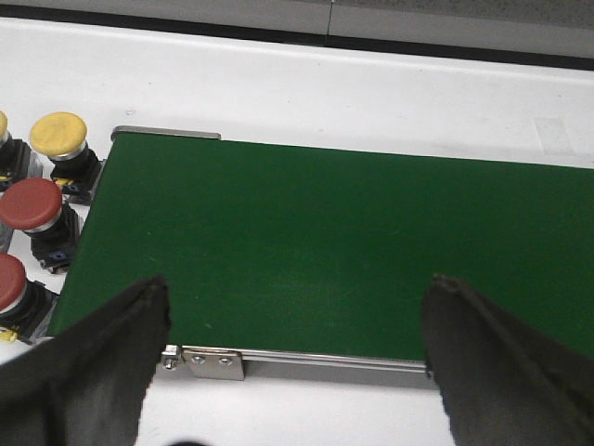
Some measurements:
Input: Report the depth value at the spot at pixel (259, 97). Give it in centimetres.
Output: 45.0 cm
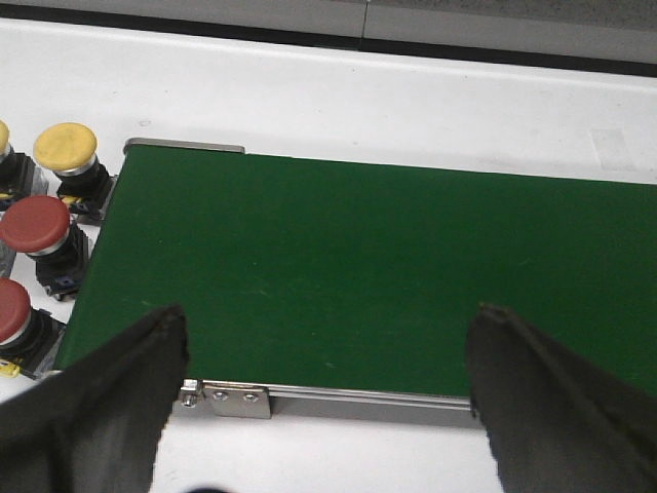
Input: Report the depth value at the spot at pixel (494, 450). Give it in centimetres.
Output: 10.4 cm
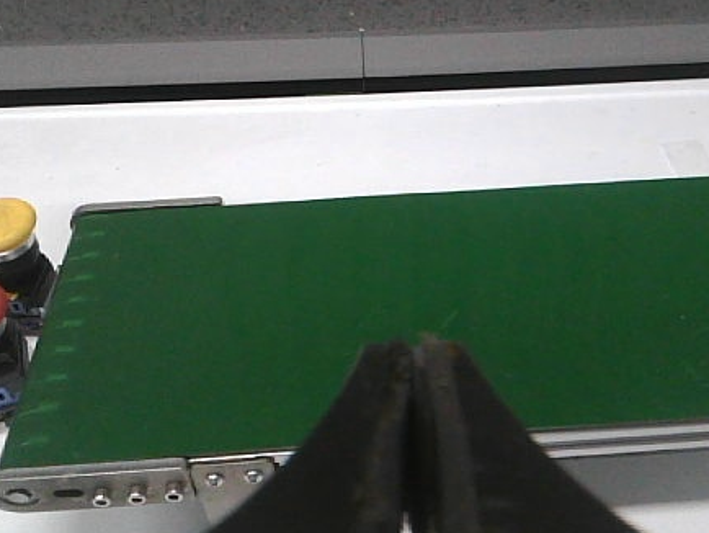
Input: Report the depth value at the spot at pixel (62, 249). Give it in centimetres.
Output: 51.6 cm
